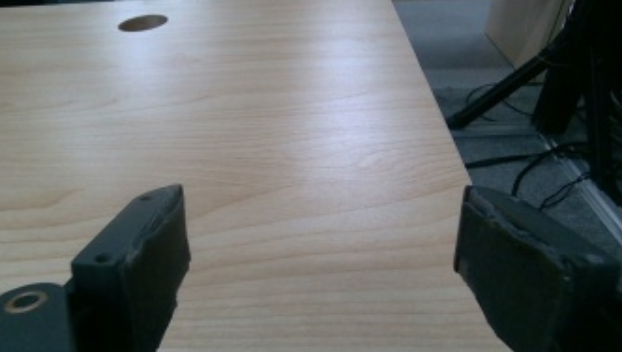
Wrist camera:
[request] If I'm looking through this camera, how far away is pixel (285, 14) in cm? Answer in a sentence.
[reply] The depth of pixel (285, 14) is 40.5 centimeters.
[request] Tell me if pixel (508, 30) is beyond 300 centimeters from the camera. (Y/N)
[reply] N
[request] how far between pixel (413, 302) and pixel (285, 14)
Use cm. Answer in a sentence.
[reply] In the real scene, pixel (413, 302) and pixel (285, 14) are separated by 33.5 centimeters, point to point.
